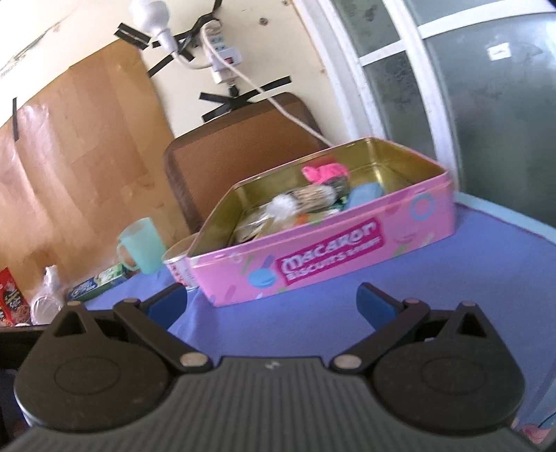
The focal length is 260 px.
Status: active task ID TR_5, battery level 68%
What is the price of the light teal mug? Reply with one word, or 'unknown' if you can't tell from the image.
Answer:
Unknown
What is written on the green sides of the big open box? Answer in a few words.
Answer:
The box's sides are pink, not green.
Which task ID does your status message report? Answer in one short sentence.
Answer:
The active task ID is TR_5.
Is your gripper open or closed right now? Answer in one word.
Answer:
Open
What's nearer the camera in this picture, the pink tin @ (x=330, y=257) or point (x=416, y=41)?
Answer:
pink tin @ (x=330, y=257)
